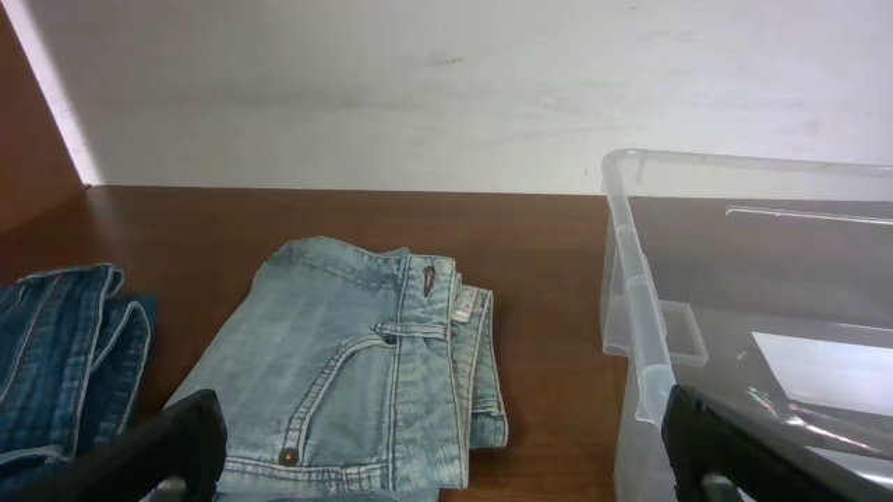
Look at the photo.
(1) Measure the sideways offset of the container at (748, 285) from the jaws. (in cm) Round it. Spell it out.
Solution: Twenty-six centimetres right
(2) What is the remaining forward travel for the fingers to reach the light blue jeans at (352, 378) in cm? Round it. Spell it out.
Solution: Fifteen centimetres
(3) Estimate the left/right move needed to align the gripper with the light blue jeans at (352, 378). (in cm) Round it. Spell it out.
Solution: Six centimetres left
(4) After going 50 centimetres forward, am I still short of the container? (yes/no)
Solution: No
